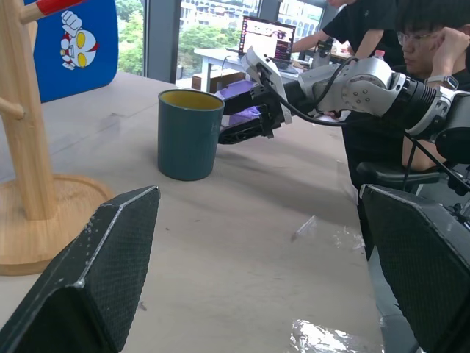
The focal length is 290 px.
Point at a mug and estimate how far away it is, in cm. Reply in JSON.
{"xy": [187, 135], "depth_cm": 31.3}
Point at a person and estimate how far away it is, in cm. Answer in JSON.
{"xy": [411, 37], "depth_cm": 81.4}
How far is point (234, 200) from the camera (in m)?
0.331
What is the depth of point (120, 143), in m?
0.400
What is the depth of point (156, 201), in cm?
10.1
